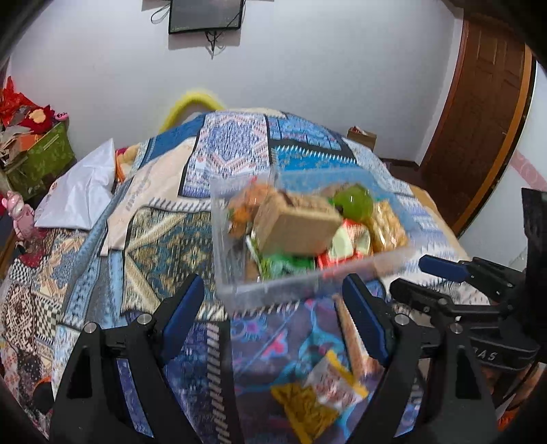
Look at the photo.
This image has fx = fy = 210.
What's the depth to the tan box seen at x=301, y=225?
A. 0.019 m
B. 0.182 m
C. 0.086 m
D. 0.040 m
B.
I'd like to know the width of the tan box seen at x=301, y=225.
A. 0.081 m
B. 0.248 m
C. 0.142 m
A.
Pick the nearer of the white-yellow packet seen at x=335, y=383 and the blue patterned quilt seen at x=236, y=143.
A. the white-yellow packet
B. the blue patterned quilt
A.
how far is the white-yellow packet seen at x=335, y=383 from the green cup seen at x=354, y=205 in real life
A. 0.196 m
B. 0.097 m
A.
